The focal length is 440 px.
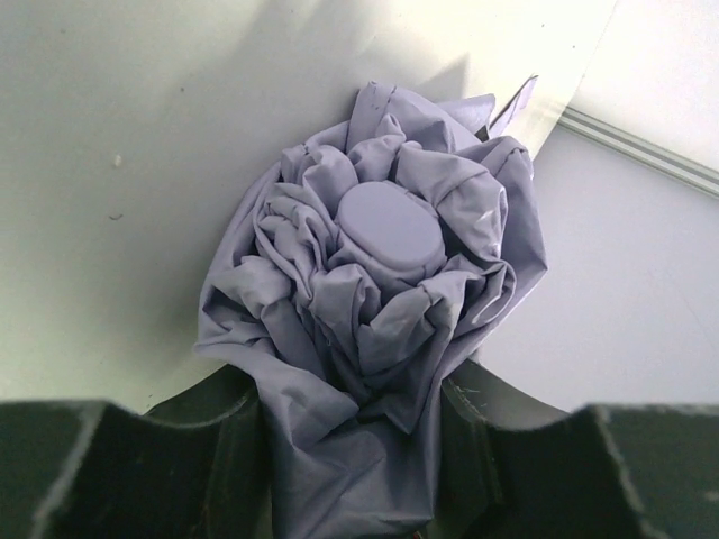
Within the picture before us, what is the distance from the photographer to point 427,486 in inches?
3.30

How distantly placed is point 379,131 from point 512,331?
74.9cm

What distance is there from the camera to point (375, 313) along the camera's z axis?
97 millimetres

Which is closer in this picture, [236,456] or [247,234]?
[236,456]

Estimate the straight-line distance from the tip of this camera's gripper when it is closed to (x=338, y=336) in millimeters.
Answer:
56

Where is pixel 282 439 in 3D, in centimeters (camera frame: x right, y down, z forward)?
(-1.5, 3.3, 8.3)

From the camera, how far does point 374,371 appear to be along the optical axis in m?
0.096

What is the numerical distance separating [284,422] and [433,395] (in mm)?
30

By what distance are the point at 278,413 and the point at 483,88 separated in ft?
0.707

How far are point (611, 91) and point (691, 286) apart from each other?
36.3 centimetres

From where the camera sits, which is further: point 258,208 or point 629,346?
point 629,346

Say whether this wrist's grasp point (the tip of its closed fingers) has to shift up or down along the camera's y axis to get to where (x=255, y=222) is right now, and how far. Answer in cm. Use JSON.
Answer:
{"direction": "up", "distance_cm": 2.7}

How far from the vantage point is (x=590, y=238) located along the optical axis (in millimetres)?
796

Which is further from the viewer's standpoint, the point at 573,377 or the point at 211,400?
the point at 573,377

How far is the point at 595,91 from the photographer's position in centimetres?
73.2

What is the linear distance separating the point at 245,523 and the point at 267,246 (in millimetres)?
53

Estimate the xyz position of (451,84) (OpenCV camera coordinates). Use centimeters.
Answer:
(3.9, -7.9, 19.2)

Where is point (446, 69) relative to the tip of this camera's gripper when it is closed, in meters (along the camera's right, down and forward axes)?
(0.037, -0.097, 0.028)

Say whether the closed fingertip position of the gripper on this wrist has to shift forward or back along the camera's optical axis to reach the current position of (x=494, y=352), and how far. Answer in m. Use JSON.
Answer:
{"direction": "forward", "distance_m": 0.657}

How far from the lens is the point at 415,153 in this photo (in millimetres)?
113

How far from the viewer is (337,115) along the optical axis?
0.125 metres

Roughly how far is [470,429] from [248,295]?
0.052 meters

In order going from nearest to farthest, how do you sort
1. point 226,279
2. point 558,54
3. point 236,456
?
point 236,456 < point 226,279 < point 558,54

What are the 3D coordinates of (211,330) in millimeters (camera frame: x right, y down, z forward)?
(-33, 14, 96)

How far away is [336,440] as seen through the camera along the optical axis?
0.302ft

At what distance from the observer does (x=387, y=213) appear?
0.343ft

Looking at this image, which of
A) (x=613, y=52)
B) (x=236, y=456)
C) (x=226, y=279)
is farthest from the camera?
(x=613, y=52)
